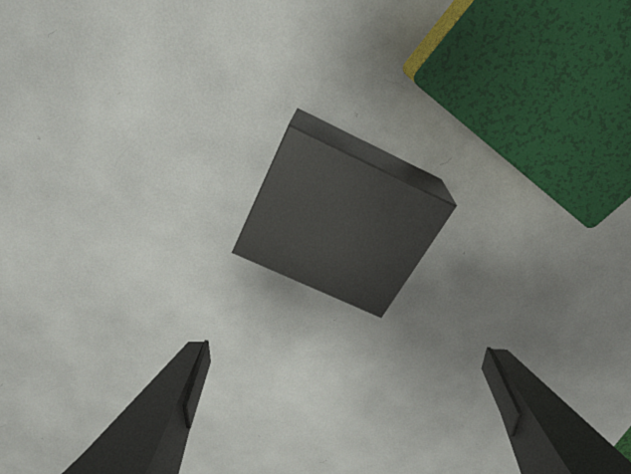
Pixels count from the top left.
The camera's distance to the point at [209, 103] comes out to 19.8 cm.
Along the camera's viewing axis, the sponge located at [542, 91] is 14.9 cm out.
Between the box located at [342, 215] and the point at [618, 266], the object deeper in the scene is the point at [618, 266].
